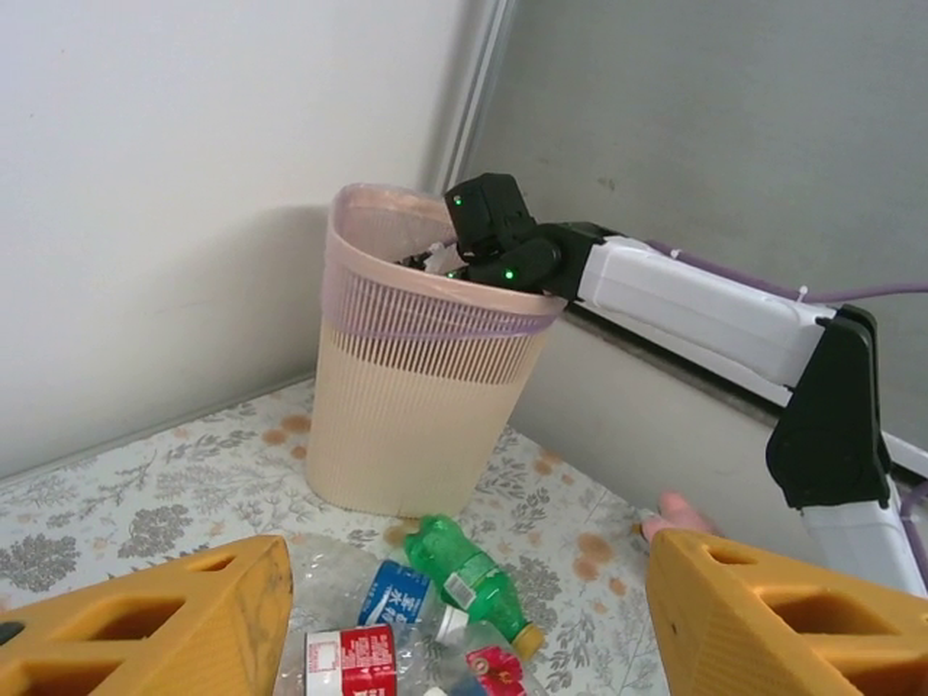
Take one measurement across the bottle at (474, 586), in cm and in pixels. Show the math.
Physical size ≈ 15.3 cm
Opposite edges: (419, 531), (537, 649)
Apparent size = √((537 − 419)² + (649 − 531)²) = 167 px
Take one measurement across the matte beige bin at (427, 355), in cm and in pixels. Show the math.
Physical size ≈ 20.9 cm
Opposite edges: (320, 344), (532, 365)
Apparent size = √((532 − 320)² + (365 − 344)²) = 213 px
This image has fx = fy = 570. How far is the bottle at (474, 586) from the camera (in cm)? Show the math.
Depth = focal length × physical size / apparent size = 570 × 15.3 / 167 = 52.2 cm
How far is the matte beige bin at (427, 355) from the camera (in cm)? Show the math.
Depth = focal length × physical size / apparent size = 570 × 20.9 / 213 = 55.9 cm
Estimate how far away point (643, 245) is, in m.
0.479
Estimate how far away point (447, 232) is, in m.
0.709
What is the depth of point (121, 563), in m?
0.501
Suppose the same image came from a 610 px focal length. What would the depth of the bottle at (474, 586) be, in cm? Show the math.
Depth = focal length × physical size / apparent size = 610 × 15.3 / 167 = 55.9 cm
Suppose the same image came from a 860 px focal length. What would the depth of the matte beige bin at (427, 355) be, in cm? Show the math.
Depth = focal length × physical size / apparent size = 860 × 20.9 / 213 = 84.4 cm
